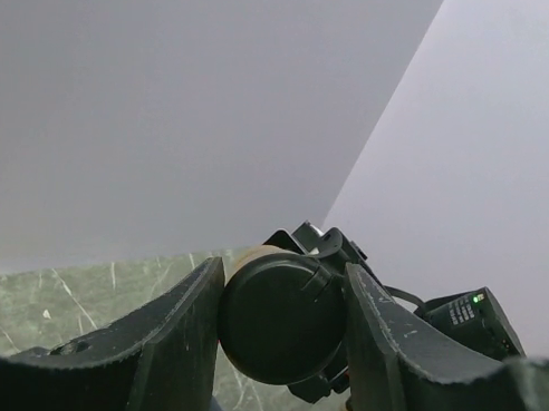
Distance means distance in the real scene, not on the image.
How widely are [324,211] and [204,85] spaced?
49.3cm

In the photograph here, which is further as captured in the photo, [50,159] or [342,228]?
[342,228]

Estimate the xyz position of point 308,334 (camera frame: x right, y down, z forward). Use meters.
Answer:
(0.011, 0.040, 0.132)

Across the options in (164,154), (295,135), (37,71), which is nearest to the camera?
(37,71)

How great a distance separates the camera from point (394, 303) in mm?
103

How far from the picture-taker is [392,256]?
930mm

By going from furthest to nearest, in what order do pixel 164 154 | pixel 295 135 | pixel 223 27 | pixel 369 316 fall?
pixel 295 135 → pixel 164 154 → pixel 223 27 → pixel 369 316

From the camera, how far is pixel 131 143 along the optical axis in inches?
25.41

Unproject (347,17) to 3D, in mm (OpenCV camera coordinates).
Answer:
(123, -315, 730)

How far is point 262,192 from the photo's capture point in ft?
2.878

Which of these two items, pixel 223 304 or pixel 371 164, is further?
pixel 371 164

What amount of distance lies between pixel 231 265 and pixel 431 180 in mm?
433

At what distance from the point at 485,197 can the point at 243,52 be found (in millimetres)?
501

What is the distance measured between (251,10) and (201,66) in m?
0.106

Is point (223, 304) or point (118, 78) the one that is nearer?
point (223, 304)

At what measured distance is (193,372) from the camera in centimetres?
10.6

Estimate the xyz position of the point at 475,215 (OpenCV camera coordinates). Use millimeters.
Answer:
(380, 19, 797)

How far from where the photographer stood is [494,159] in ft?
2.531

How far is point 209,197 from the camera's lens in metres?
0.800

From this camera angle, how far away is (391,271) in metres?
0.932

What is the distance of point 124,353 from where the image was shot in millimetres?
73

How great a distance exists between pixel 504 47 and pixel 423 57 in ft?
0.527

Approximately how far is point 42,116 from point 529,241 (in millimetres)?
766
